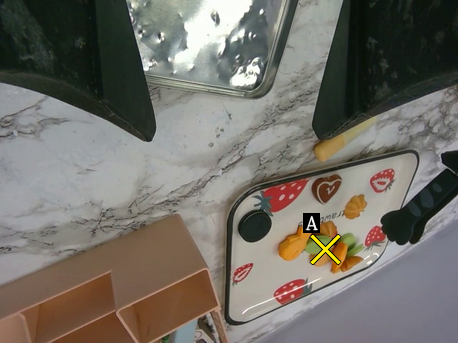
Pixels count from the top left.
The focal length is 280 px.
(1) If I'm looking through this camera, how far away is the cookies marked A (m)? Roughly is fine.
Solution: 0.45
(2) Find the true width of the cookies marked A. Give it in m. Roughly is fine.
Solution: 0.04
